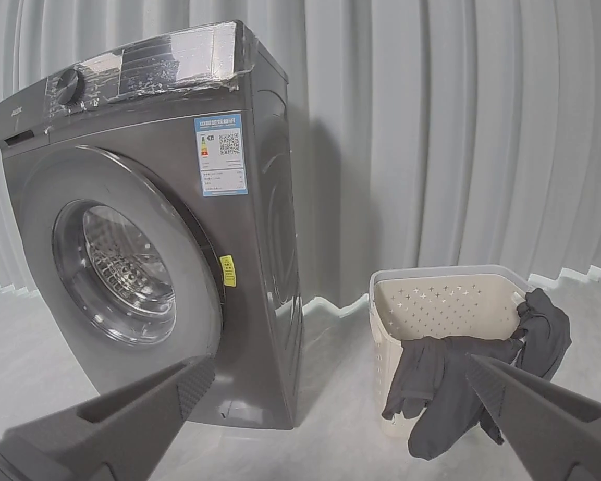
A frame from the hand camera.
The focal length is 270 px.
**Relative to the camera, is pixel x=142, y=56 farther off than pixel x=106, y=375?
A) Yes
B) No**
B

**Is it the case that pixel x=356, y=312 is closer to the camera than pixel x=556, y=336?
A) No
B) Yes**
A

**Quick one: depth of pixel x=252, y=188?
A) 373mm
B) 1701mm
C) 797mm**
A

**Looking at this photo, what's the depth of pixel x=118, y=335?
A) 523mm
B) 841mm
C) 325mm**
A

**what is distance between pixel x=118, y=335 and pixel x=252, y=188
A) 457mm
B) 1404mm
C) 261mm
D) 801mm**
A

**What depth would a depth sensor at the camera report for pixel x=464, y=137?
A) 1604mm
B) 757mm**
B

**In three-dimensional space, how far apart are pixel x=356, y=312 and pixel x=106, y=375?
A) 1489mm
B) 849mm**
B

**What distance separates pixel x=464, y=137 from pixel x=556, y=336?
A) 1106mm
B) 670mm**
B

